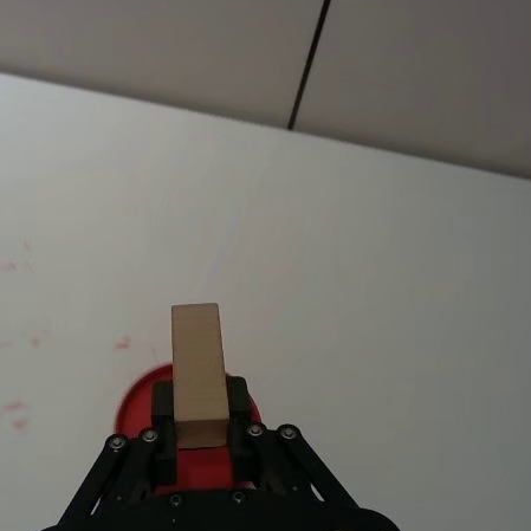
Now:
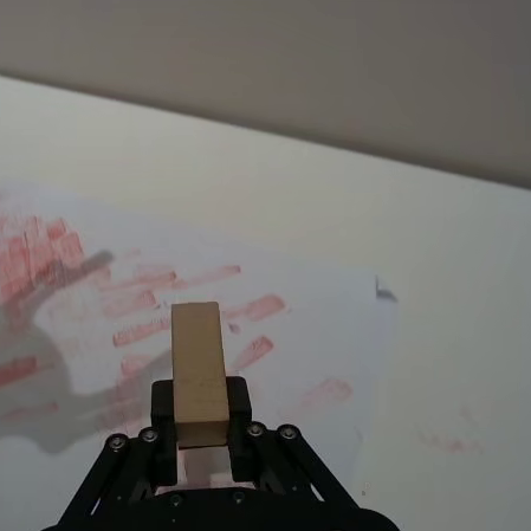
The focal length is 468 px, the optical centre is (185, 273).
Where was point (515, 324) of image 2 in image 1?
[85, 188]
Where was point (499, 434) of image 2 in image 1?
[48, 260]
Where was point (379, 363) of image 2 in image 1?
out of view
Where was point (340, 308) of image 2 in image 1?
out of view
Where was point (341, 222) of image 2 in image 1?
out of view
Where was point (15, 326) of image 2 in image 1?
out of view
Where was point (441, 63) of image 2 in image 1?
out of view
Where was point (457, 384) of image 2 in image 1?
[27, 232]
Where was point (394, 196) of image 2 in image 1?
[19, 106]
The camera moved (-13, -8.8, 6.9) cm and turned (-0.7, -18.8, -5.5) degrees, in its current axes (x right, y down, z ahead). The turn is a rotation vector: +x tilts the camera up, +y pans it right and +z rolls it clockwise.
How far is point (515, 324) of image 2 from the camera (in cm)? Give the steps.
In image 1: (85, 188)
Lens distortion: small
Corrected for the turn = (85, 188) rotated by (0.7, 18.8, 5.5) degrees = (249, 181)
Shift in x = 249 − 515 = -266 px
Pixels from centre = 249 − 185 = 64 px
Depth = (focal length × move right − pixels from centre × move ahead) ÷ shift = (468 × (-13) − 64 × 6.9) ÷ (-266) = (-6084 − 441.6) ÷ (-266) = -6525.6 ÷ (-266) = 24.5 cm
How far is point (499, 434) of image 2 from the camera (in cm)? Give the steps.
In image 1: (48, 260)
Lens distortion: small
Corrected for the turn = (48, 260) rotated by (0.7, 18.8, 5.5) degrees = (207, 250)
Shift in x = 207 − 499 = -292 px
Pixels from centre = 207 − 185 = 22 px
Depth = (focal length × move right − pixels from centre × move ahead) ÷ shift = (468 × (-13) − 22 × 6.9) ÷ (-292) = (-6084 − 151.8) ÷ (-292) = -6235.8 ÷ (-292) = 21.4 cm
